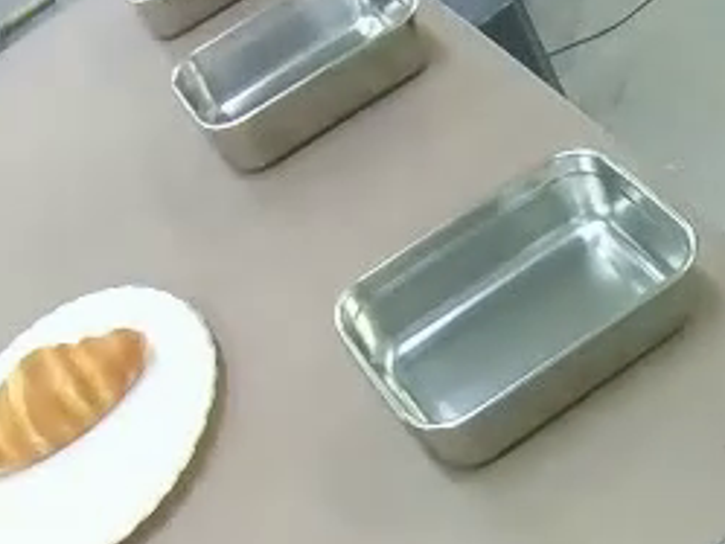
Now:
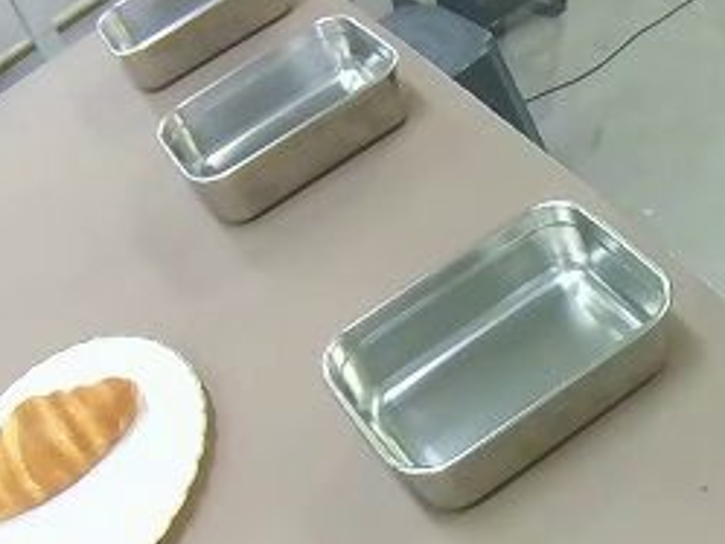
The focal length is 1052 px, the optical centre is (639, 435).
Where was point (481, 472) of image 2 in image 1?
[498, 428]
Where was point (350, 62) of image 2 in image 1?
[369, 9]
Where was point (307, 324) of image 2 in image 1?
[320, 274]
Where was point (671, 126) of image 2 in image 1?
[695, 82]
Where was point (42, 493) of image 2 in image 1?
[47, 446]
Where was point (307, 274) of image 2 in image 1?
[321, 224]
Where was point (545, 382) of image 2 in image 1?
[565, 336]
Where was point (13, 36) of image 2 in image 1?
out of view
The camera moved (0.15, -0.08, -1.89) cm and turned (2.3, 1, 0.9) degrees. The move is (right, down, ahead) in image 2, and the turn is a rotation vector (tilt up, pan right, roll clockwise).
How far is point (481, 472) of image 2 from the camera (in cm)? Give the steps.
Same point in image 1: (498, 428)
Lens distortion: small
With the camera's turn undone = (498, 428) rotated by (-2.3, -1, -0.9) degrees = (479, 473)
Parallax in x = 479 - 481 = -2 px, too small to triangulate
Depth ≈ 55.7 cm
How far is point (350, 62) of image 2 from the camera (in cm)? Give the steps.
Same point in image 1: (369, 9)
Lens distortion: too large to triangulate
Depth ≈ 80.4 cm
